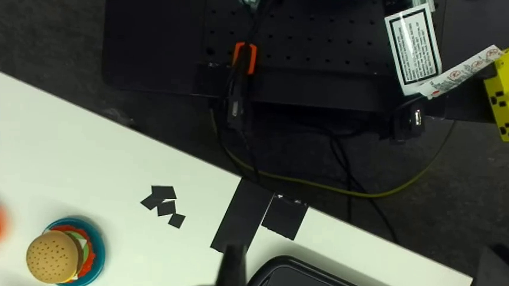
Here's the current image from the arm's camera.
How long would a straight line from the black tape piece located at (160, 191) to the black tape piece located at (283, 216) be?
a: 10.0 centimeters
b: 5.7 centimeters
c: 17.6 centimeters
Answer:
c: 17.6 centimeters
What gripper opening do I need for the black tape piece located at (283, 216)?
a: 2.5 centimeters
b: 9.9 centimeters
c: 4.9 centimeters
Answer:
c: 4.9 centimeters
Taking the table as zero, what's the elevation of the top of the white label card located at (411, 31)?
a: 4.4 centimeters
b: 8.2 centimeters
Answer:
b: 8.2 centimeters
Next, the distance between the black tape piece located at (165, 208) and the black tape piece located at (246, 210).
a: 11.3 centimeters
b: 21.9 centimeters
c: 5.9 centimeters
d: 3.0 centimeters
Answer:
a: 11.3 centimeters
